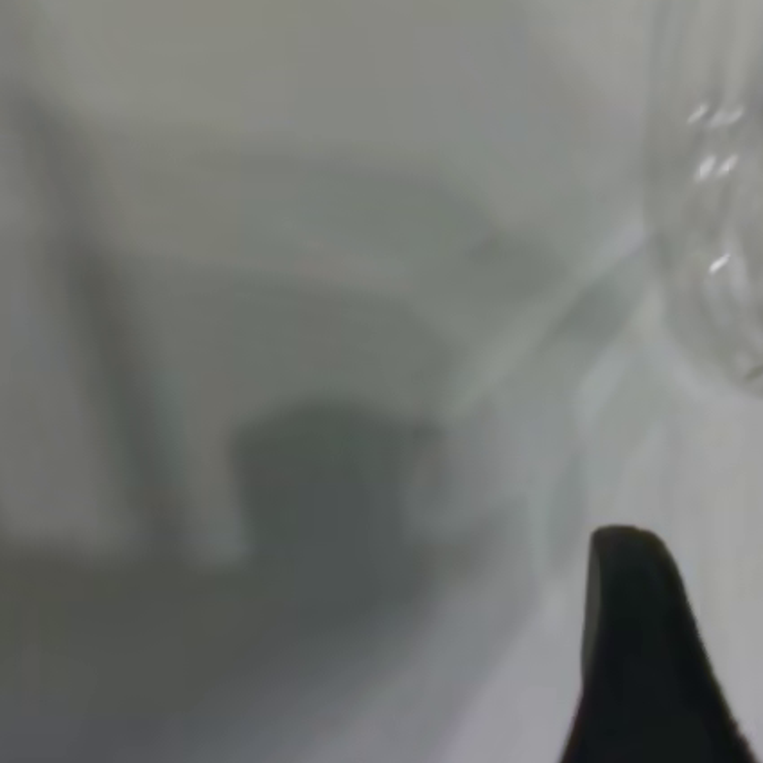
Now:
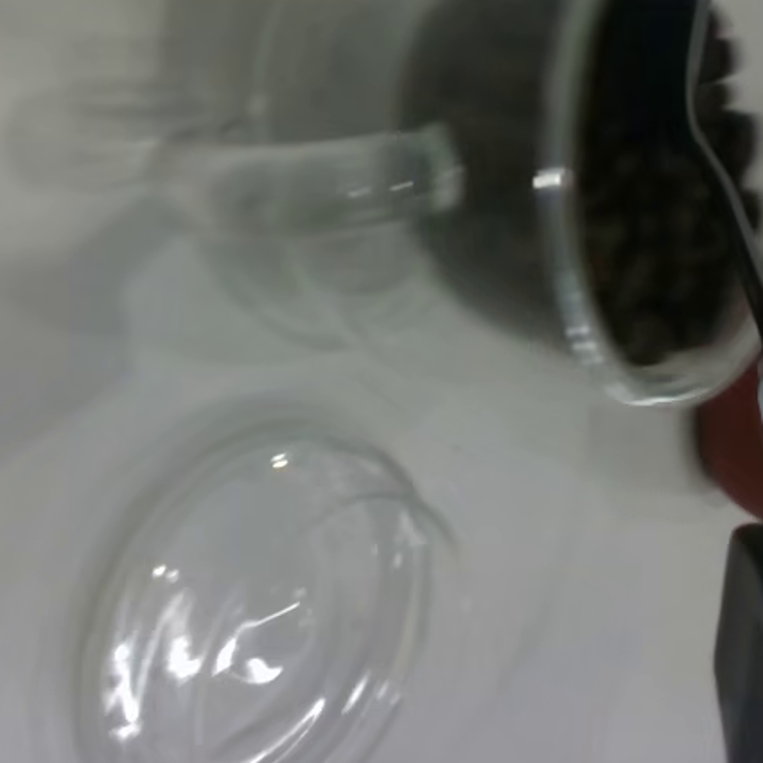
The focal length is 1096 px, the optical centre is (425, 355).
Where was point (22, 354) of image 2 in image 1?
out of view
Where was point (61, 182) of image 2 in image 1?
out of view
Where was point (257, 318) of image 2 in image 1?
out of view
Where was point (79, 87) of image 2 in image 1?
out of view
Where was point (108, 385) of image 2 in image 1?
out of view
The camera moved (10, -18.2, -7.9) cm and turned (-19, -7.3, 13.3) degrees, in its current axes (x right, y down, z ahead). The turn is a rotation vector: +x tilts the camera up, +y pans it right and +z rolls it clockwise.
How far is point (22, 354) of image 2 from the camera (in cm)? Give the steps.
In image 1: out of view, so can't triangulate
Depth by eye ≈ 18.6 cm
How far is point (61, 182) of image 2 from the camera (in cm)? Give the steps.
In image 1: out of view, so can't triangulate
Depth by eye ≈ 18.6 cm
